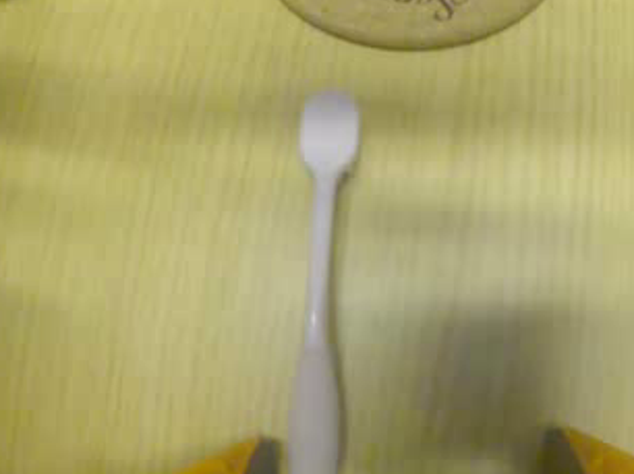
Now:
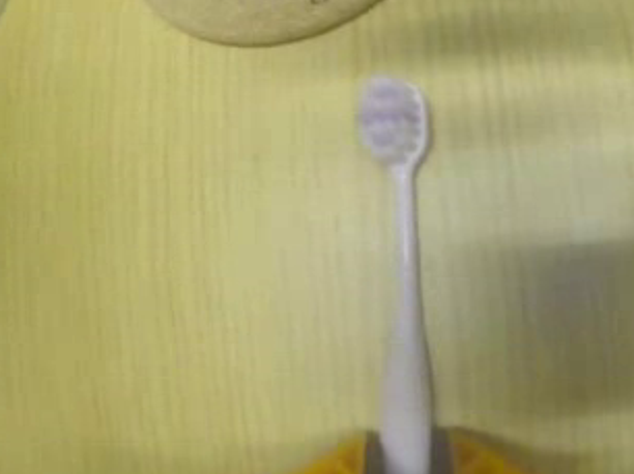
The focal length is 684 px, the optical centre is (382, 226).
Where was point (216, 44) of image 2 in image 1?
[323, 36]
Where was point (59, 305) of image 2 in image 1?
[89, 255]
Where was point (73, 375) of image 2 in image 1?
[85, 330]
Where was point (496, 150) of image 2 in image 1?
[569, 193]
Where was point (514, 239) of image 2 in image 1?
[568, 277]
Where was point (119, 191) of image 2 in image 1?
[187, 155]
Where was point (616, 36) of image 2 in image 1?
out of view
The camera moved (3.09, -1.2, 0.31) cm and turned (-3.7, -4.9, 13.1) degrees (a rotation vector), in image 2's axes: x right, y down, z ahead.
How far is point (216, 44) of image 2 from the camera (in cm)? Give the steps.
Same point in image 1: (323, 36)
Lens distortion: too large to triangulate
Depth ≈ 18.4 cm
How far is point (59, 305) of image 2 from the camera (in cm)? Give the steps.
Same point in image 1: (89, 255)
Lens distortion: too large to triangulate
Depth ≈ 18.3 cm
